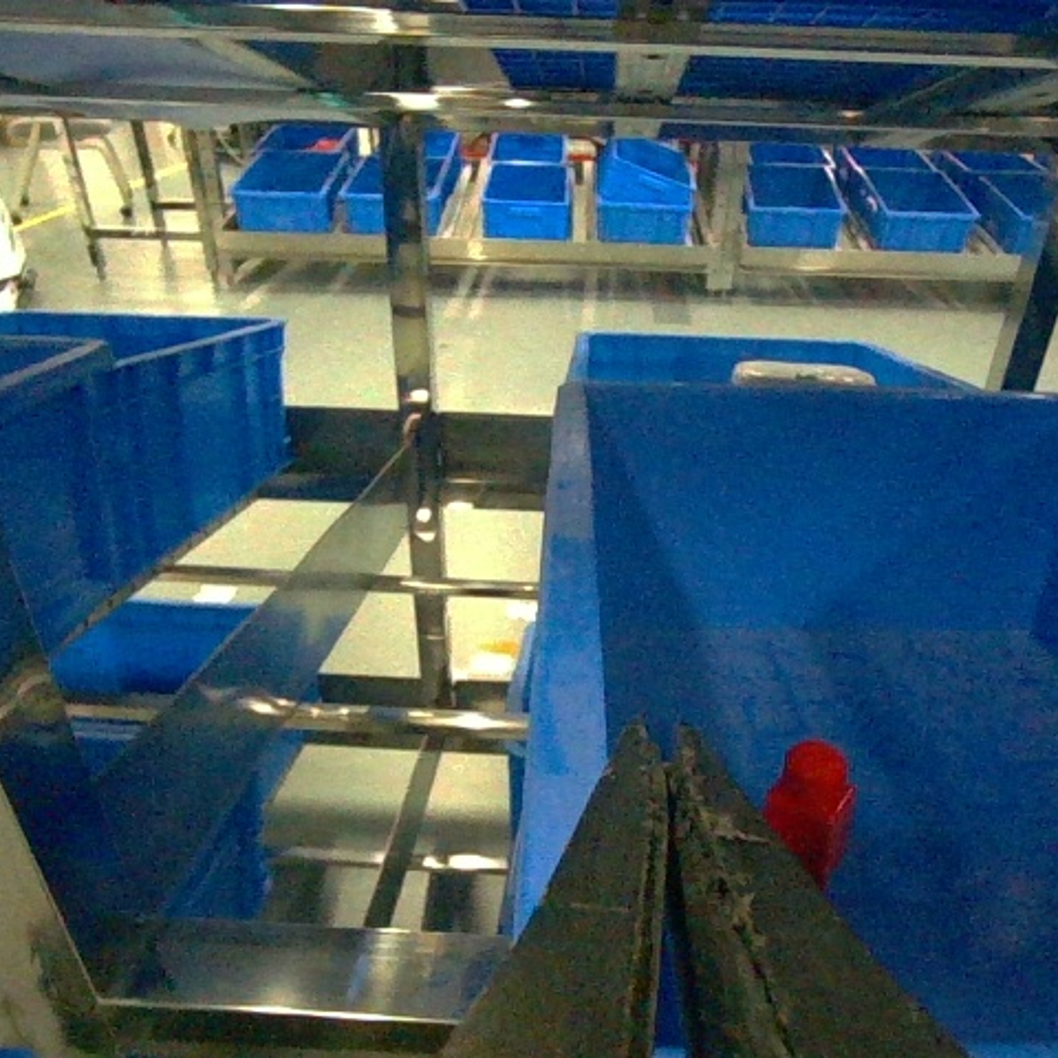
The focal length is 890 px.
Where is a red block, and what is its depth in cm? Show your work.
Location: (810, 805)
Opposite edges: (771, 789), (849, 826)
Apparent size = √((849 − 771)² + (826 − 789)²) = 86 px
True size ≈ 3.7 cm
Distance = focal length × true size ÷ apparent size = 890 × 3.7 ÷ 86 = 38.3 cm
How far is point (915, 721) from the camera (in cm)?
51.1
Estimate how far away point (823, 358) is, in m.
0.955
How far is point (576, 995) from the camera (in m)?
0.062
